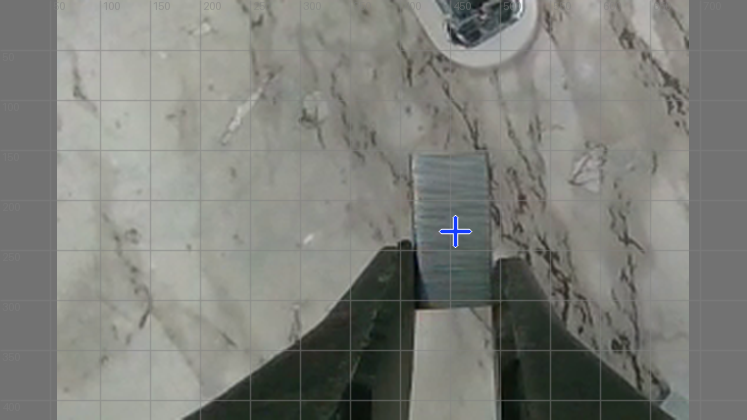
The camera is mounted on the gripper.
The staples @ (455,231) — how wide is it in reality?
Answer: approx. 0.5 in
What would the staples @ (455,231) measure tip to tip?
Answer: approx. 1.0 in
